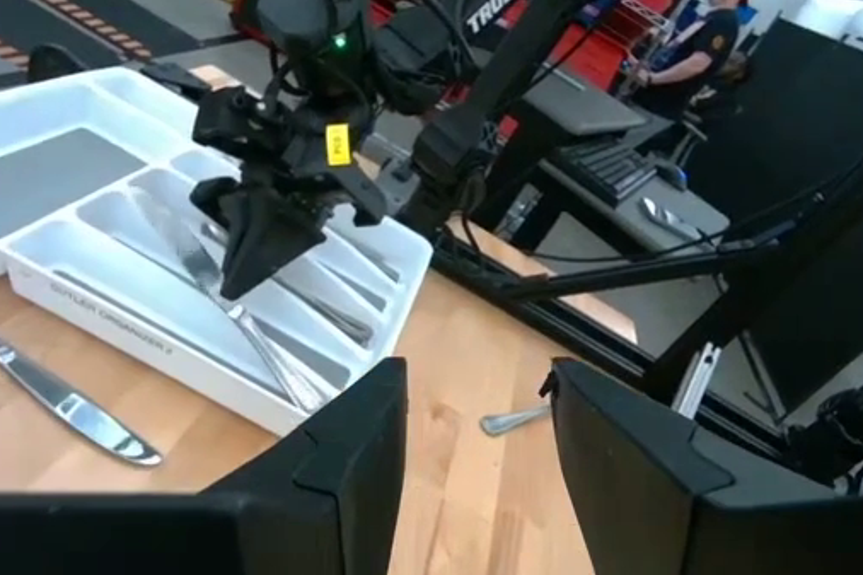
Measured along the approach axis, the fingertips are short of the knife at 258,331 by 28.8 cm.
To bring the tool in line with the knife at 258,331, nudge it left.
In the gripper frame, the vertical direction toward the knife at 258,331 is down.
